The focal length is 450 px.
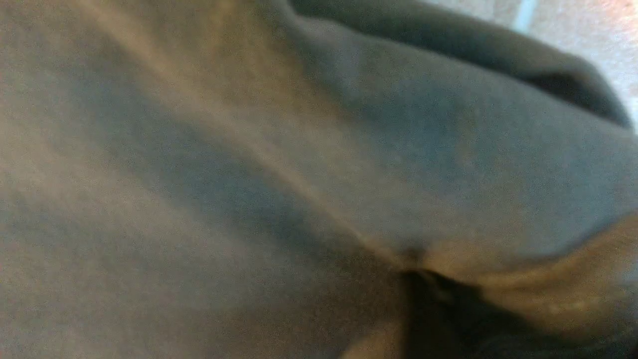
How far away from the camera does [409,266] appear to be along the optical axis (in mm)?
118
